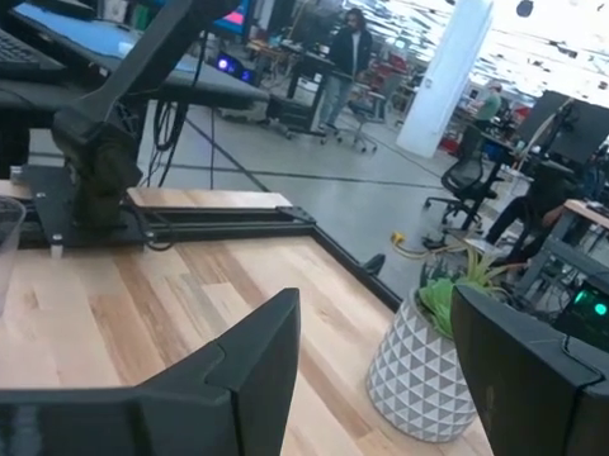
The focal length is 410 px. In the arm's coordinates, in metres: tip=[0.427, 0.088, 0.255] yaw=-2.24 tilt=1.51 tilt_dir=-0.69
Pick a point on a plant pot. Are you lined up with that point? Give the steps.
Plant pot: at (416, 381)
Where the gripper would land if lowered vertically: below the image
Error right in the image ≈ 0.159 m
Error up in the image ≈ 0.228 m
Image right, in the arm's axes = (cos(yaw), sin(yaw)) = (cos(-2.24), sin(-2.24)) = (-0.620, -0.784)
Image up, in the arm's axes = (-sin(yaw), cos(yaw)) = (0.784, -0.620)
Move = error right * image right + error up * image up = 0.159 * (-0.620, -0.784) + 0.228 * (0.784, -0.620) = (0.080, -0.266) m
New position = tip + move = (0.427, 0.088) + (0.080, -0.266) = (0.507, -0.178) m
Distance to move = sqrt(0.080^2 + (-0.266)^2) = 0.278 m
Lined up (within 0.02 m)? 0.278 >= 0.02, so no
